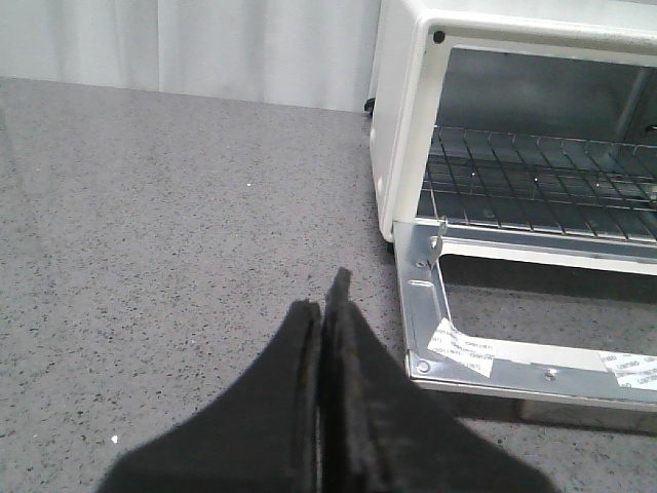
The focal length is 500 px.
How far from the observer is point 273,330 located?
355 millimetres

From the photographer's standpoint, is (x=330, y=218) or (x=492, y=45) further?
(x=330, y=218)

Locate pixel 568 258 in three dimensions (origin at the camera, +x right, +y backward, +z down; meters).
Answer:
(0.187, -0.396, 0.027)

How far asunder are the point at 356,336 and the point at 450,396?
245 millimetres

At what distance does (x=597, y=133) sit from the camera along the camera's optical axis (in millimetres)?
612

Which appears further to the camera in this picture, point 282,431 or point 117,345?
point 117,345

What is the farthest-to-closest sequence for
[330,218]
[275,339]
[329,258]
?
[330,218] → [329,258] → [275,339]

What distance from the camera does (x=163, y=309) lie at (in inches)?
14.27

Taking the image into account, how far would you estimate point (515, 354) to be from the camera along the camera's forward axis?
30.5cm

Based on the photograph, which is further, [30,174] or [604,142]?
[604,142]

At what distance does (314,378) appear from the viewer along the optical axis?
98 millimetres

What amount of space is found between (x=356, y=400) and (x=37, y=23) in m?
0.83

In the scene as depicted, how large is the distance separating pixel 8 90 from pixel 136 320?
0.54 meters

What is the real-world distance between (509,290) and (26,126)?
0.58 metres

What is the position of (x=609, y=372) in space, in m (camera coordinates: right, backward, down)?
(0.166, -0.301, 0.088)

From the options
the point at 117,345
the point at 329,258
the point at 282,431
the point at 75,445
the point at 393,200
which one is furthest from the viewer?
the point at 329,258

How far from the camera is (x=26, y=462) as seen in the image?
258 mm

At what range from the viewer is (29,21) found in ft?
2.35

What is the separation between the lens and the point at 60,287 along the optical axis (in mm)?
374

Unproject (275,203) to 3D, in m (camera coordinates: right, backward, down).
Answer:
(-0.054, -0.509, -0.020)

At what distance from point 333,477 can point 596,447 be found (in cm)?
27.9

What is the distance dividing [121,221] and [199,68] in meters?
0.37

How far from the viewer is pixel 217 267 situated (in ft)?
1.34
